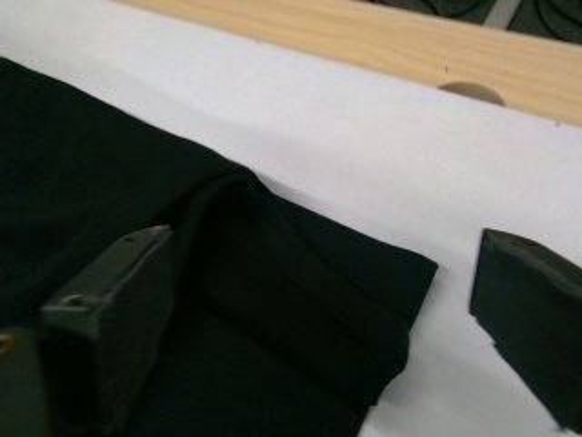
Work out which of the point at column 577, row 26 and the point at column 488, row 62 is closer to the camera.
The point at column 488, row 62.
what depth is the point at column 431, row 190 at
20cm.
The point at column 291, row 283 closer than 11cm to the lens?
No.
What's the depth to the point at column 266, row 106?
25cm.
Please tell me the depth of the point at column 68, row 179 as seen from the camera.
22cm.
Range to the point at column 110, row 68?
30cm.
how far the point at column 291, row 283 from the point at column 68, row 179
15cm.
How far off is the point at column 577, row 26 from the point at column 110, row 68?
142cm.
